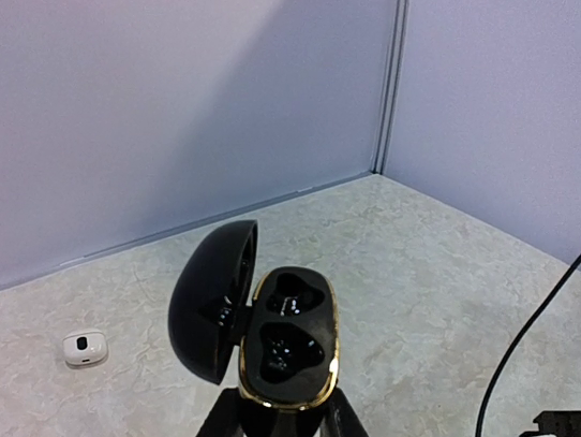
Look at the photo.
Relative to the camera, is the spot at pixel column 387, row 273 farther off than the spot at pixel column 405, row 51? -> no
depth of the spot at pixel column 233, row 262
Use a full sentence. -> Measured from the camera, the spot at pixel column 233, row 262 is 0.085m away.
Under 0.75m from the camera, the spot at pixel column 433, row 428? -> yes
The spot at pixel column 451, row 393 — depth? Use a full sentence. -> The spot at pixel column 451, row 393 sits 0.359m from the camera.
Can you tell how far the spot at pixel column 453, row 29 is from the camera? Use a full sentence. -> The z-distance from the camera to the spot at pixel column 453, row 29 is 0.738m.
Looking at this photo, what's the depth of the spot at pixel column 280, row 197? Use a full sentence. -> The distance from the camera to the spot at pixel column 280, row 197 comes out to 0.787m.
Find the real distance, not the image one, between the spot at pixel column 387, row 273 and the spot at pixel column 451, row 393. Use a full sentence. -> The segment joining the spot at pixel column 387, row 273 and the spot at pixel column 451, row 393 has a length of 0.234m.
